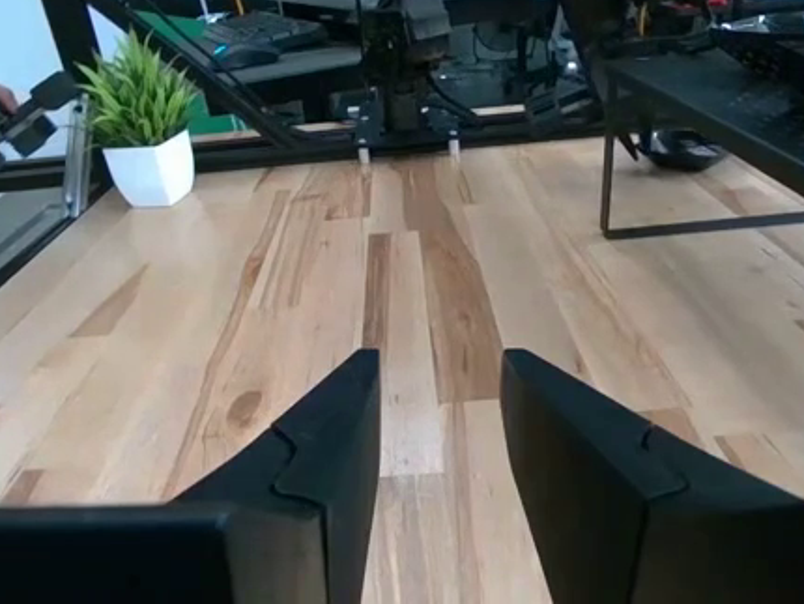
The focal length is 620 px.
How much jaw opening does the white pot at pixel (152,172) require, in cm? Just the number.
8.1

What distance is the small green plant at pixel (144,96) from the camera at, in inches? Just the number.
22.9

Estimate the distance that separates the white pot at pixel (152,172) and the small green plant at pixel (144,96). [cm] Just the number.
7.7

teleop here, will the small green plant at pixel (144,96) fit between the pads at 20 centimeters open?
Yes.

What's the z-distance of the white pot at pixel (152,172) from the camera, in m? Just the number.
0.619

